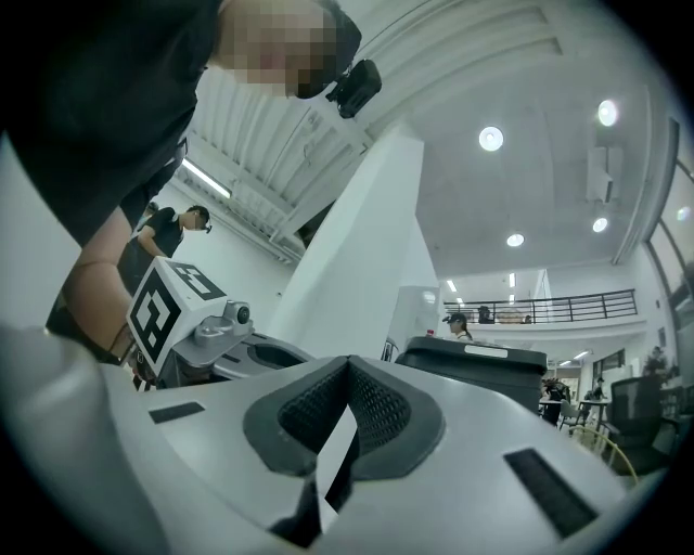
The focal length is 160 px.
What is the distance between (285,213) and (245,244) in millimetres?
1709

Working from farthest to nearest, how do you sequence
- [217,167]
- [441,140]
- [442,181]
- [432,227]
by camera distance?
[432,227]
[442,181]
[441,140]
[217,167]

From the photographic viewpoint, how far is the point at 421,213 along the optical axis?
4143 millimetres

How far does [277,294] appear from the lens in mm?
3729

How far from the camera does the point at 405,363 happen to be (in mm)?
544

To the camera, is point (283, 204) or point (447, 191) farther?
point (447, 191)

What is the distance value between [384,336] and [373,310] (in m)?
0.085

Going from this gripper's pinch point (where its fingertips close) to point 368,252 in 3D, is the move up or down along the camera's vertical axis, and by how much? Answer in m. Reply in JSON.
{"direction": "up", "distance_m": 0.115}

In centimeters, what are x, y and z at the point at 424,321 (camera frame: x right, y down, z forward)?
(100.0, 58.4, 199.3)

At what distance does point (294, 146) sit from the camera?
1526 mm

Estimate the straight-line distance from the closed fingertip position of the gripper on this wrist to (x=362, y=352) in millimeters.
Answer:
286

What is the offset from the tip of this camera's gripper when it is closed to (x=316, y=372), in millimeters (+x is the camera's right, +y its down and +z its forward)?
(-11, 0, -25)

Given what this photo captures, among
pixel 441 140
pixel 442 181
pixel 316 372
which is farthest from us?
pixel 442 181

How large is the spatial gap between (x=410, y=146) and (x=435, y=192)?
3.512 metres

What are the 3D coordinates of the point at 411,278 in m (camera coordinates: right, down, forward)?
(0.949, 0.019, 2.359)

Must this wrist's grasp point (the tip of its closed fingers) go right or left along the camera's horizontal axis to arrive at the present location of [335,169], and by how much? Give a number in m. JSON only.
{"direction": "left", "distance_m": 0.125}

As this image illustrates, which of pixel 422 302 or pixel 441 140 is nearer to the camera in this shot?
pixel 422 302

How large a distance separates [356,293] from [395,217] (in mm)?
311

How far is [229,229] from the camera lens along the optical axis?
10.465ft

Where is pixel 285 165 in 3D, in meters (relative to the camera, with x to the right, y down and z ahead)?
(-0.796, -1.427, 1.788)

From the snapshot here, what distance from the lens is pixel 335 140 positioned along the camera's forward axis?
1.366 meters

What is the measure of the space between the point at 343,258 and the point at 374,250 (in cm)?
11.1

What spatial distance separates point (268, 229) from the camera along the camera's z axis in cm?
334.0

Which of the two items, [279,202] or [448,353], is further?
[279,202]

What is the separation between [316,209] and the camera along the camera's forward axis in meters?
2.048

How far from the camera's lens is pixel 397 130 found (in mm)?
707

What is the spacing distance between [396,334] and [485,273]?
530.2 cm
